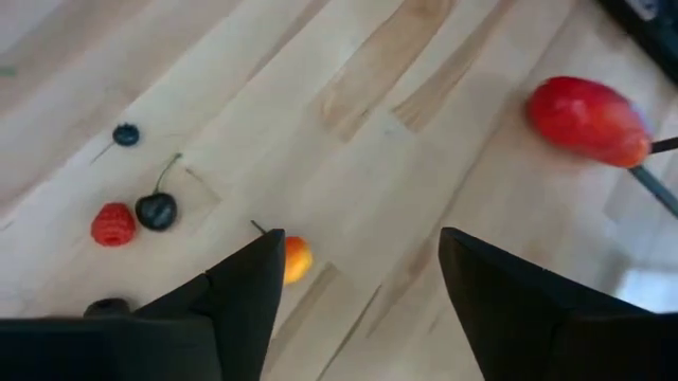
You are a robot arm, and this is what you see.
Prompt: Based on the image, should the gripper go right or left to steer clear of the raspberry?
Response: right

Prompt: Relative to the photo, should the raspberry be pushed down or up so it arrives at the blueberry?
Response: up

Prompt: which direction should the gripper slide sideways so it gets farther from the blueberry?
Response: right

